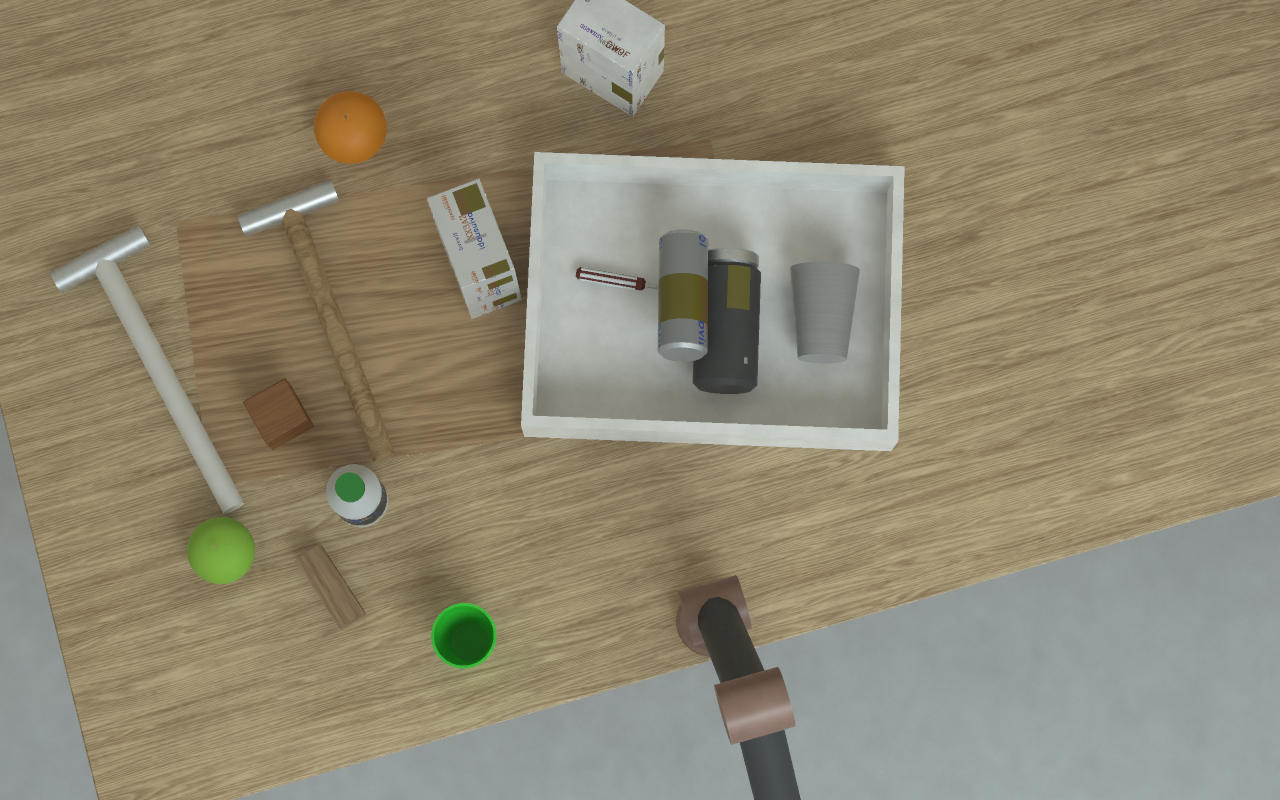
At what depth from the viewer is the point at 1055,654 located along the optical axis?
334.3 centimetres

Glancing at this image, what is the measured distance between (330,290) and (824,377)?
1.800 ft

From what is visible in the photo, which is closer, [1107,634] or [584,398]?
[584,398]

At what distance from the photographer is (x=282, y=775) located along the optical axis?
8.602 ft

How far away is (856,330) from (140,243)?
791mm

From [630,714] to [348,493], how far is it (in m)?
0.890

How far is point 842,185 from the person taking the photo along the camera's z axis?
2.699m

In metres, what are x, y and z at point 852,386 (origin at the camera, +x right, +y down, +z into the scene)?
(0.232, -0.015, 2.687)

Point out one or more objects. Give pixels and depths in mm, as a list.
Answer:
- cup (463, 635): 2643 mm

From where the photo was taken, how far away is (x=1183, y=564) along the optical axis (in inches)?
132.41

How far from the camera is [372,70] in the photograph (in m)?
2.753

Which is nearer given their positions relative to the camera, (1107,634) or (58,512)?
(58,512)

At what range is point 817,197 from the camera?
8.932ft

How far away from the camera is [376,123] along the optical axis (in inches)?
105.50

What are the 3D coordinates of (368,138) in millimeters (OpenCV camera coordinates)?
(-296, -285, 2676)

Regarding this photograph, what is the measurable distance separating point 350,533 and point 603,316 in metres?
0.363

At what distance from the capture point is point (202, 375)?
106.01 inches
